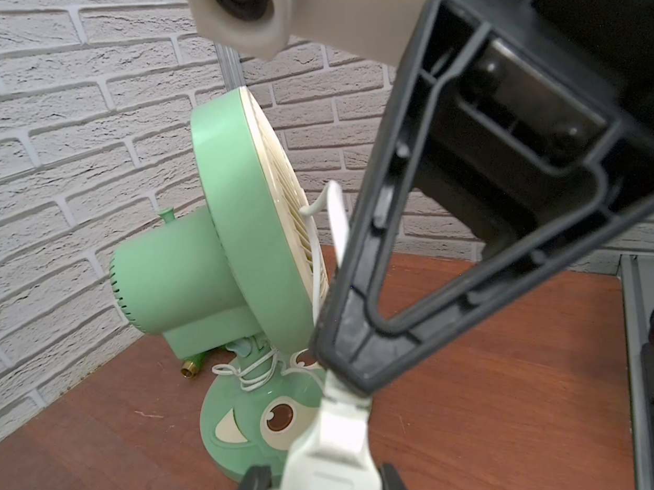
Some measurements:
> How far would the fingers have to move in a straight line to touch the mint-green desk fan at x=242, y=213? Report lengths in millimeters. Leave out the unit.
167
